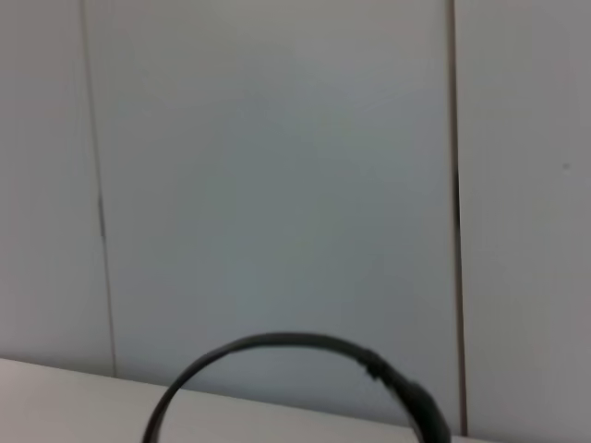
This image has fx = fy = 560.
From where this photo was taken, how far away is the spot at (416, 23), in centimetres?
43.8 centimetres
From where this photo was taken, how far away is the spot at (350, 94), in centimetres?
47.0 centimetres
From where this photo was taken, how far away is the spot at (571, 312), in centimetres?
41.5 centimetres
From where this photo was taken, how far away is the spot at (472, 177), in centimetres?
43.4 centimetres
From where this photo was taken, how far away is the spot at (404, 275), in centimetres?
47.0 centimetres
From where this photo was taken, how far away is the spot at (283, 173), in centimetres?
51.0 centimetres
